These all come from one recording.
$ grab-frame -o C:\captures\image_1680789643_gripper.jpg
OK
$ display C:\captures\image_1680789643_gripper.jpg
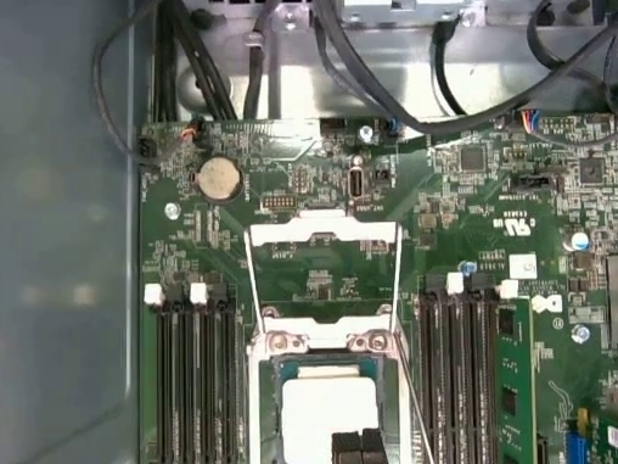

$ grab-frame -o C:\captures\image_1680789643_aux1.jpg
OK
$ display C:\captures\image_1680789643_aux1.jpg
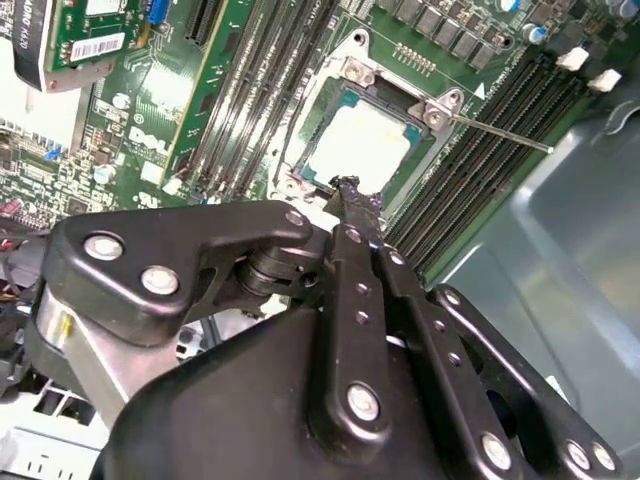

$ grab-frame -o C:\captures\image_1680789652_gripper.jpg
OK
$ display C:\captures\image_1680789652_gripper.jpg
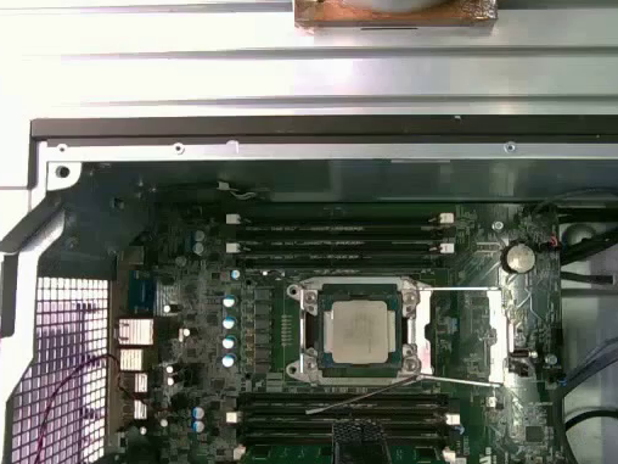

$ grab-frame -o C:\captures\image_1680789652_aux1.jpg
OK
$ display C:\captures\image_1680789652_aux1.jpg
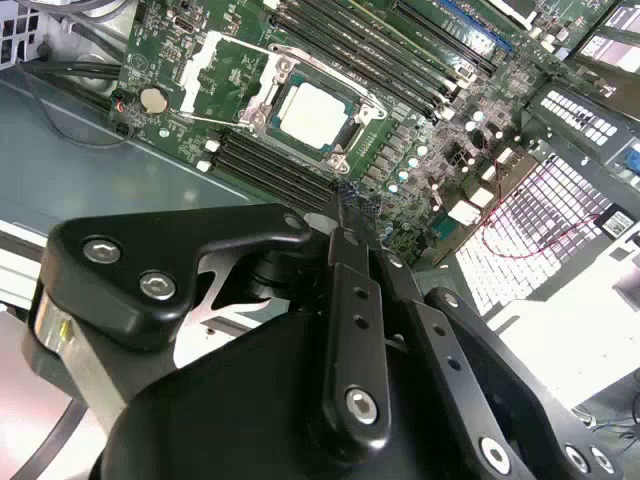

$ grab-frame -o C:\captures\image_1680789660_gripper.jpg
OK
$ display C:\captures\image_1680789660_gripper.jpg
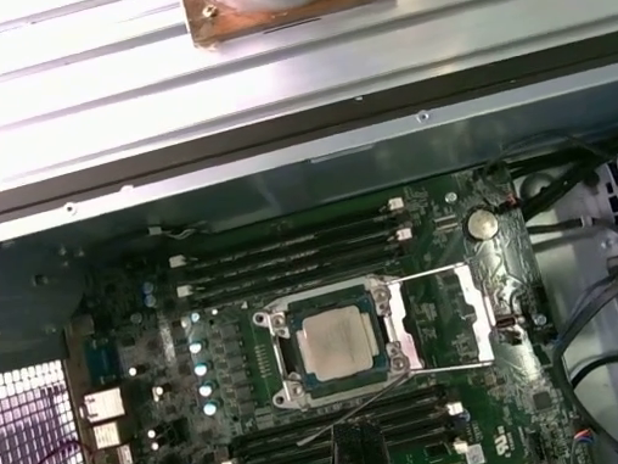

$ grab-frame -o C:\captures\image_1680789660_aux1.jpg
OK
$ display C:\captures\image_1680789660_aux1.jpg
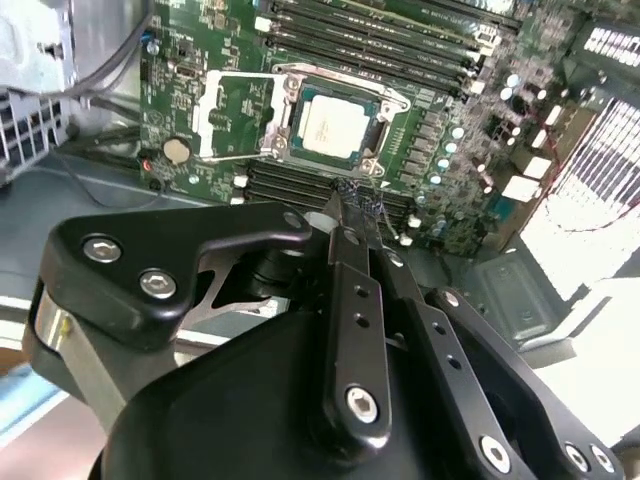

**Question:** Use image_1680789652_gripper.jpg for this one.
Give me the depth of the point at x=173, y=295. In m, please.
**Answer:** 0.35 m

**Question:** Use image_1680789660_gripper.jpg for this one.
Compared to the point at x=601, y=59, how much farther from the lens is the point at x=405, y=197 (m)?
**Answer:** 0.15 m

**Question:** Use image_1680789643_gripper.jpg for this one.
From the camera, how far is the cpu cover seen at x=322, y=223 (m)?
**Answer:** 0.23 m

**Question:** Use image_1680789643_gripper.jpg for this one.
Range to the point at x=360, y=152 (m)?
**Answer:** 0.24 m

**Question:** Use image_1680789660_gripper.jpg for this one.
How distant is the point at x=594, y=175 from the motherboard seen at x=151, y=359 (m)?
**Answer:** 0.33 m

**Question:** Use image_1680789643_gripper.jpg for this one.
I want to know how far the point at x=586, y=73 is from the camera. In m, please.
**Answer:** 0.23 m

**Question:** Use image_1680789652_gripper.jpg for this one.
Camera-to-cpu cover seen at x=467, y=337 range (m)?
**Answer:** 0.33 m

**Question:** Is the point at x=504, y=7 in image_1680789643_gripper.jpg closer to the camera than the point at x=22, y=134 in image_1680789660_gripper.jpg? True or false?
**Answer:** True

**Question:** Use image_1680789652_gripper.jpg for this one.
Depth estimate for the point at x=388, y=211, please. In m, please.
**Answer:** 0.34 m

